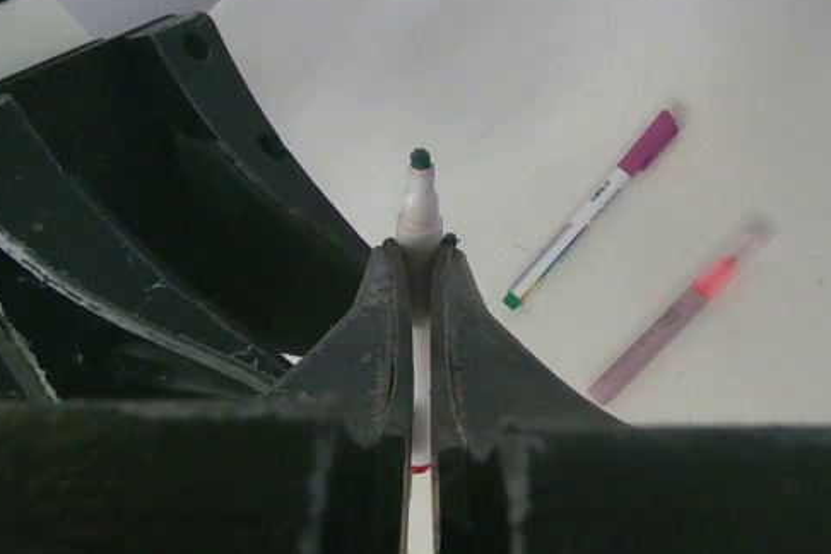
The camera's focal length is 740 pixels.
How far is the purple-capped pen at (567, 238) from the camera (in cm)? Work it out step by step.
Actual span ≈ 14.0 cm
Opposite edges: (509, 307), (672, 118)
Span in the image = √((672 - 509)² + (307 - 118)²) = 250 px
Depth = focal length · actual span / span in the image = 740 · 14.0 / 250 = 41.4 cm
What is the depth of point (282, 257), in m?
0.19
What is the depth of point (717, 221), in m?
0.39
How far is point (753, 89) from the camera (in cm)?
40.4
